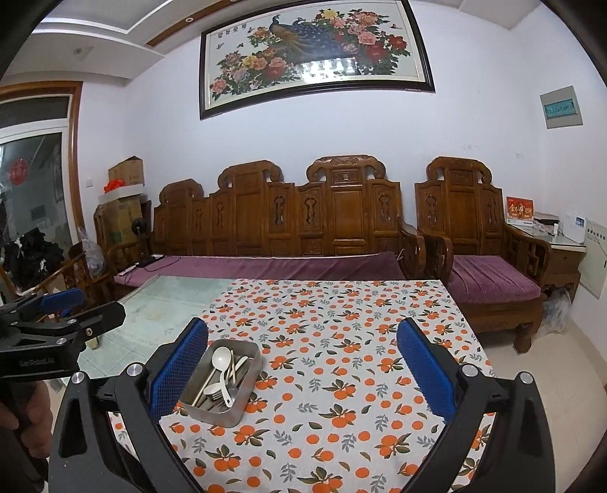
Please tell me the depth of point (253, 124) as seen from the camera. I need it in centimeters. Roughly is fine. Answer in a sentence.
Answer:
The camera is separated from point (253, 124) by 152 centimeters.
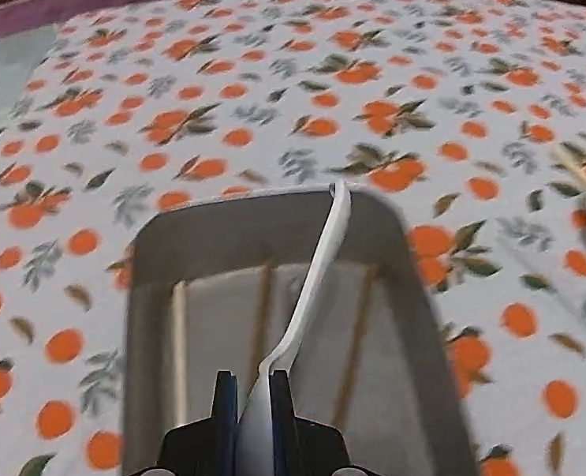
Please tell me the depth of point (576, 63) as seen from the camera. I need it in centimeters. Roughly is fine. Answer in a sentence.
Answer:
The camera is separated from point (576, 63) by 45 centimeters.
